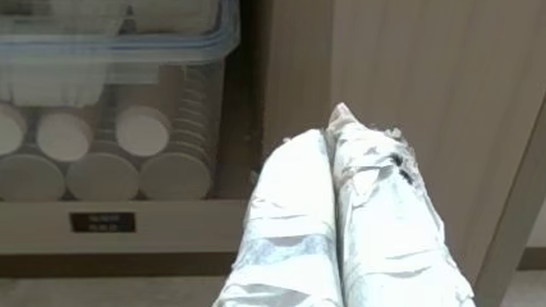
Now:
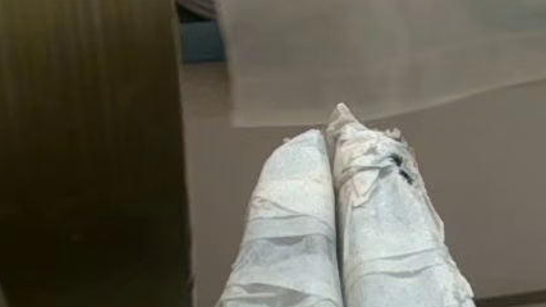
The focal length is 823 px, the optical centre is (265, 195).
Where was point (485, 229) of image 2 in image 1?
out of view
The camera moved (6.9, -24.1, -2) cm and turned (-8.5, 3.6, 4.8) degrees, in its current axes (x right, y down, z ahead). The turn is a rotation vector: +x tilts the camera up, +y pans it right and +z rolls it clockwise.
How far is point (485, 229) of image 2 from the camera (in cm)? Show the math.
Match in image 1: out of view, so can't triangulate
Estimated depth ≈ 87.4 cm
